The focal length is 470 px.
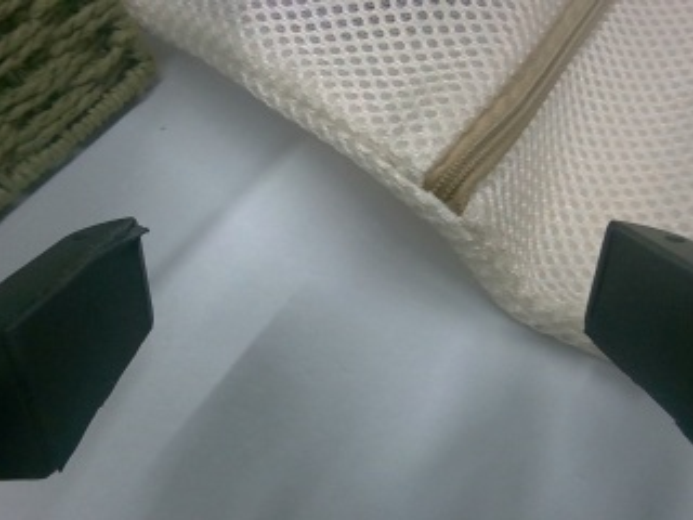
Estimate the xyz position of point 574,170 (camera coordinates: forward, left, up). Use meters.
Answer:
(0.135, -0.065, 0.026)

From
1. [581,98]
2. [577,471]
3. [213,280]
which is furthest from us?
[581,98]

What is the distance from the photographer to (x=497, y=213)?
0.413ft

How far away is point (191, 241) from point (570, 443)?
107 millimetres

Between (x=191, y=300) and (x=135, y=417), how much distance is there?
1.23 inches

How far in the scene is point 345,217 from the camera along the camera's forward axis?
13.3 cm

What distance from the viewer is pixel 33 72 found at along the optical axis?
0.12 metres

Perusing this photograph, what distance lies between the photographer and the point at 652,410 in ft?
0.35

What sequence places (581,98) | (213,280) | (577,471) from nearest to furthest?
(577,471), (213,280), (581,98)

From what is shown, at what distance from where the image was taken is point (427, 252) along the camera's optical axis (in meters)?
0.13

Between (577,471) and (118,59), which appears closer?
(577,471)

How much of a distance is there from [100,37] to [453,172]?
108 mm

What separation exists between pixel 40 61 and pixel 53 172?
34mm

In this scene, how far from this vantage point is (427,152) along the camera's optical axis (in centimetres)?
13.1

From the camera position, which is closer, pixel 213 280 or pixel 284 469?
pixel 284 469

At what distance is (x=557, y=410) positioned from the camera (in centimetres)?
10.8

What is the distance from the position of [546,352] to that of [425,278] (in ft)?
0.11

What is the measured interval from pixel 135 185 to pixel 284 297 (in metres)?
0.06

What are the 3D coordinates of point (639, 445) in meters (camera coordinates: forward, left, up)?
(0.104, -0.065, -0.041)

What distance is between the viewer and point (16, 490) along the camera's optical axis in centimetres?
10.2

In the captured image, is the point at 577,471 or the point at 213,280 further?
the point at 213,280

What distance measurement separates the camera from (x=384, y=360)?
0.375 ft

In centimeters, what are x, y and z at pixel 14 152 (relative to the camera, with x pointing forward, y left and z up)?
(12.8, 9.3, 3.0)
